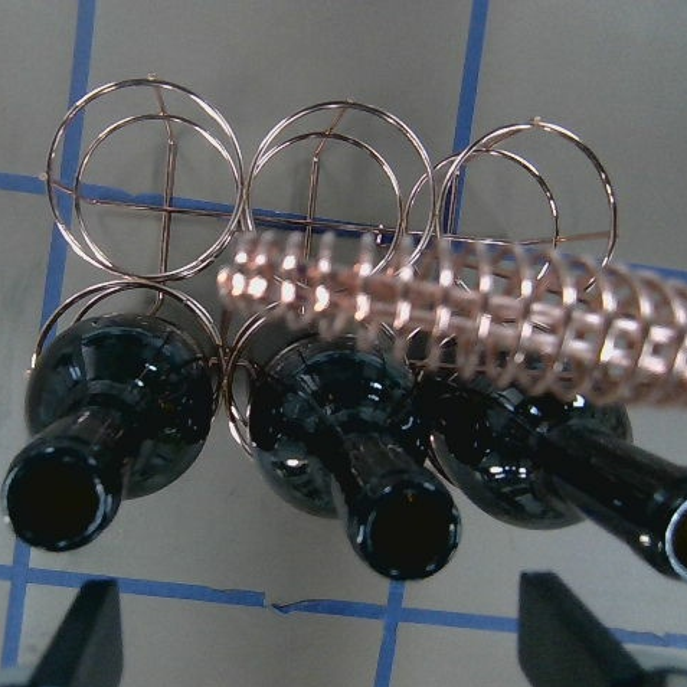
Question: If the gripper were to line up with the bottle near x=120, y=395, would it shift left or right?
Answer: left

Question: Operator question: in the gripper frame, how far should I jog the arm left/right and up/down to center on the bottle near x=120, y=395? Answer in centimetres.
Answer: left: 6.0 centimetres / up: 3.7 centimetres

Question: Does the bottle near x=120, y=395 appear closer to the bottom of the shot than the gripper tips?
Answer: no

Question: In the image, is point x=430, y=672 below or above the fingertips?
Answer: below

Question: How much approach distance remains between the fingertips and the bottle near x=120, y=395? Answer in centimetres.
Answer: approximately 6.3 centimetres

